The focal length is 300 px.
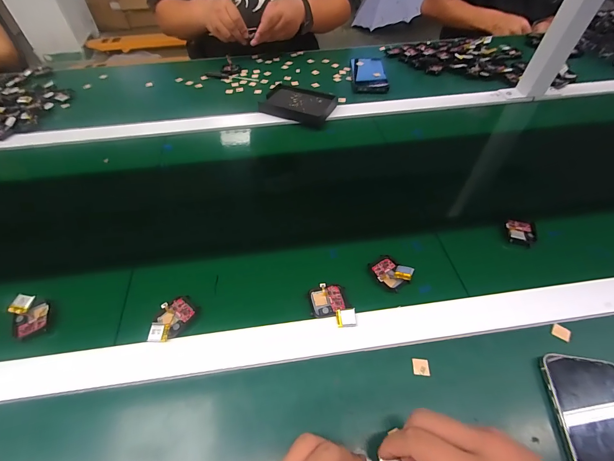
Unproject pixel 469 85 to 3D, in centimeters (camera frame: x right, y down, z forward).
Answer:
(37.5, -33.6, 71.6)

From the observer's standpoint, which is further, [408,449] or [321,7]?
[321,7]

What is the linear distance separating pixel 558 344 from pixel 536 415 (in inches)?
3.32

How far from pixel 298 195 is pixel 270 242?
0.729ft

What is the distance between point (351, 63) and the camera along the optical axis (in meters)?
0.759

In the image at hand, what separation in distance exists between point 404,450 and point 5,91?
94.7cm

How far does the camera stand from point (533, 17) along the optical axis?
43.93 inches

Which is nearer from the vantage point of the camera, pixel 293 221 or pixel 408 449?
pixel 408 449

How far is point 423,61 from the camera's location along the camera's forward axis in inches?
29.64

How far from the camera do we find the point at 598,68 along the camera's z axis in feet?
2.657

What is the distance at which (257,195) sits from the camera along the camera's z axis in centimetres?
118.0

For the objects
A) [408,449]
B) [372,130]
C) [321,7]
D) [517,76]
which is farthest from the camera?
[321,7]

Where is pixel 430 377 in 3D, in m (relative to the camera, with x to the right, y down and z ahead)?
(0.123, 0.148, 0.312)

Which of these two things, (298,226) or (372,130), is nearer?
(372,130)

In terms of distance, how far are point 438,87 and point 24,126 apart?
0.875m

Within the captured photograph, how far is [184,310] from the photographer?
345 mm

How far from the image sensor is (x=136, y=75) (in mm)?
731

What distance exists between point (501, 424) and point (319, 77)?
71.8 centimetres

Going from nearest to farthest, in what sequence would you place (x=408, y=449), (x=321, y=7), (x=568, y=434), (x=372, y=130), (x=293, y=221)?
(x=408, y=449), (x=568, y=434), (x=372, y=130), (x=321, y=7), (x=293, y=221)

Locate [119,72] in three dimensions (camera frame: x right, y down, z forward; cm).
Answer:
(-47.2, -39.8, 74.1)

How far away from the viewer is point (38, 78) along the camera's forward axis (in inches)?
27.18

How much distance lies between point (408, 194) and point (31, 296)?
96.9cm

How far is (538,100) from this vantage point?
2.182ft
